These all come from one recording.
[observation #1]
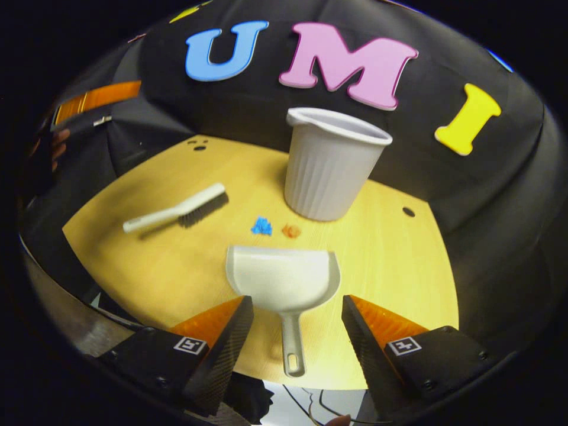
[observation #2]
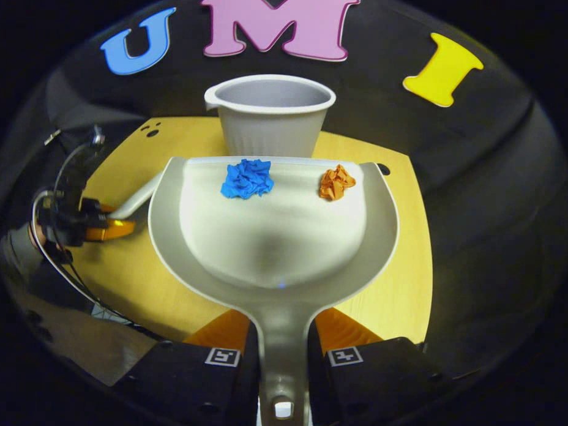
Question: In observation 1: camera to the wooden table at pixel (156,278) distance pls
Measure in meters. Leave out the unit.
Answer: 0.272

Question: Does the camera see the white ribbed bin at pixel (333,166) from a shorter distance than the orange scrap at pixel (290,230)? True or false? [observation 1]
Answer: true

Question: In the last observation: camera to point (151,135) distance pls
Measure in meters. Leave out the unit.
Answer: 0.564

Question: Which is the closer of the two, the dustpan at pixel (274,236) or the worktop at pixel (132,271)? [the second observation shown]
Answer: dustpan

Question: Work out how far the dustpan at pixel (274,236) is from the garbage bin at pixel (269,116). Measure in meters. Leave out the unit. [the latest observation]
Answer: 0.181

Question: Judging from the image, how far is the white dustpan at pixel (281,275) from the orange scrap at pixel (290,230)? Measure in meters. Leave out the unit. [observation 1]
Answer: 0.117

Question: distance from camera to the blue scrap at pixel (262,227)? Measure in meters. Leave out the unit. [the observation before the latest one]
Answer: 0.399

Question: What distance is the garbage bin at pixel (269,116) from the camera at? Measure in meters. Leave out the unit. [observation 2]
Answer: 0.233

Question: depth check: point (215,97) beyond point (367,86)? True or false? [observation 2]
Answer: false

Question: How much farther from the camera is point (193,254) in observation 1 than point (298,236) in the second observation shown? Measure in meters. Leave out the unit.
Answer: 0.158

